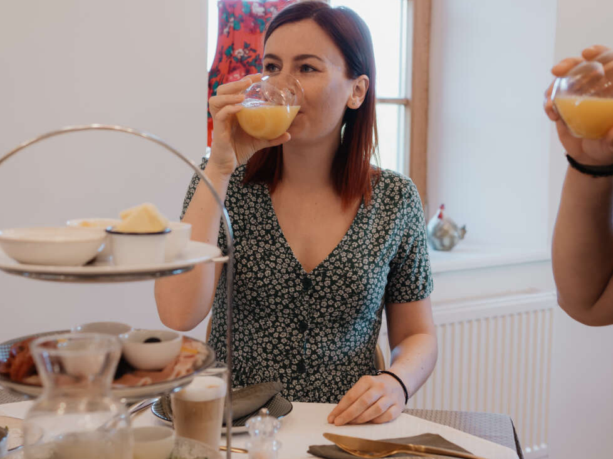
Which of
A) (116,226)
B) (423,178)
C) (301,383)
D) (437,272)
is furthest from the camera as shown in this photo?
(423,178)

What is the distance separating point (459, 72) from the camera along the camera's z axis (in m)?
3.40

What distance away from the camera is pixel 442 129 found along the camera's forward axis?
3.47m

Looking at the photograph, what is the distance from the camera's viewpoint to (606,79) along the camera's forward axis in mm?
1172

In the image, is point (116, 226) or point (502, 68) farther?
point (502, 68)

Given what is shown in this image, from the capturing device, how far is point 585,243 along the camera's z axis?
1.40 meters

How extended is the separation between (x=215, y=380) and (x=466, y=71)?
2.44 meters

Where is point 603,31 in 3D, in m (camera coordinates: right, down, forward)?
(1.17, -0.78, 3.23)

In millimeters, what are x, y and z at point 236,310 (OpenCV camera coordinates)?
(-158, 185, 1851)

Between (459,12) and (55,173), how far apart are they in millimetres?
1874

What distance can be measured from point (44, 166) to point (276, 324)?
0.89 m

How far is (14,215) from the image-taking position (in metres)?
2.24

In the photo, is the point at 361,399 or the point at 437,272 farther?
the point at 437,272

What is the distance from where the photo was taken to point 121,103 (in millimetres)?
2370

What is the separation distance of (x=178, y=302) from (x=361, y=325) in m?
0.43

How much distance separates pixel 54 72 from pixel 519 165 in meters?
1.82

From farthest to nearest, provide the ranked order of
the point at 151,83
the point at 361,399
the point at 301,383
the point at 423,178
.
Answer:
the point at 423,178
the point at 151,83
the point at 301,383
the point at 361,399

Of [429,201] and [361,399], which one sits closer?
[361,399]

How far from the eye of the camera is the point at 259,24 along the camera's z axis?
101 inches

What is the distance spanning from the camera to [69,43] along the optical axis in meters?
2.28

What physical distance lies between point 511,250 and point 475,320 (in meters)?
0.40

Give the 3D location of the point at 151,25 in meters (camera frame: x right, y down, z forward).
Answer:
(-0.45, -0.59, 2.41)

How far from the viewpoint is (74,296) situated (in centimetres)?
233
